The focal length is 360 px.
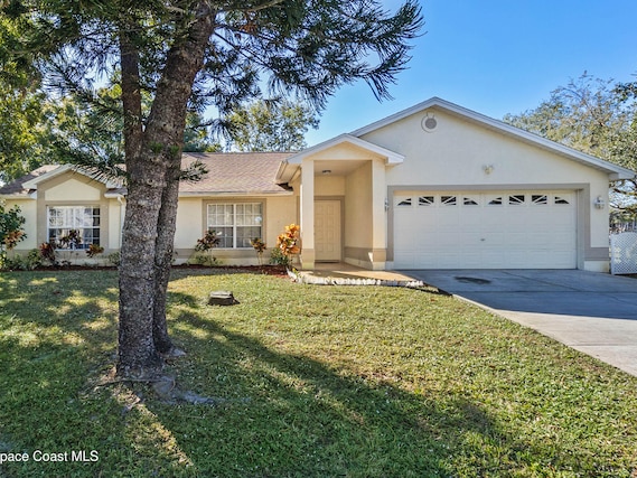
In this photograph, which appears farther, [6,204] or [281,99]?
[6,204]

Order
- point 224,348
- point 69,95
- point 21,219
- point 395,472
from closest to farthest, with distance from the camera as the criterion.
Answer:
point 395,472
point 69,95
point 224,348
point 21,219

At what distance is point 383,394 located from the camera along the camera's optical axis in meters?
3.47

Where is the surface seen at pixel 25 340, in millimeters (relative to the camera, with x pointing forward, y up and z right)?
(4796, -1415, -4070)

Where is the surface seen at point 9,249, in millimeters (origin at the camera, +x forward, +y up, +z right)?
(11952, -355, -10703)

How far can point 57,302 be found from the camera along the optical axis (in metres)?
6.84

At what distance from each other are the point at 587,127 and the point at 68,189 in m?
27.2

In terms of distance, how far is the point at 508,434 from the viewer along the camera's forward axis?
2870 millimetres

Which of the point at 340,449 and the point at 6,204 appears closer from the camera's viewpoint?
the point at 340,449

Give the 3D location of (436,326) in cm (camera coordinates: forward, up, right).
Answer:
(567, -137, 183)

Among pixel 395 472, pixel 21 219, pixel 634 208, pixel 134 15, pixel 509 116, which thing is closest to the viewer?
pixel 395 472

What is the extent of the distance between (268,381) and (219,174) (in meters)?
12.1

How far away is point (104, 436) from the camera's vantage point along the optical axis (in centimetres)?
273

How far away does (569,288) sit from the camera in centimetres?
888

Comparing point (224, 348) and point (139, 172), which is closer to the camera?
point (139, 172)

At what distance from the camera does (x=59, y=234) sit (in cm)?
1277

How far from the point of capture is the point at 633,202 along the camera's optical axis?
1951cm

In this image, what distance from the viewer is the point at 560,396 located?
349 centimetres

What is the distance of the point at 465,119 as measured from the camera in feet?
38.7

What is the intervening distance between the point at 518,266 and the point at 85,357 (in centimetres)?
1214

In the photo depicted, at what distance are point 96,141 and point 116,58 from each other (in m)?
1.60

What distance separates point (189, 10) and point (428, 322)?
5.23 m

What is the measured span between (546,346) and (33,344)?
6866mm
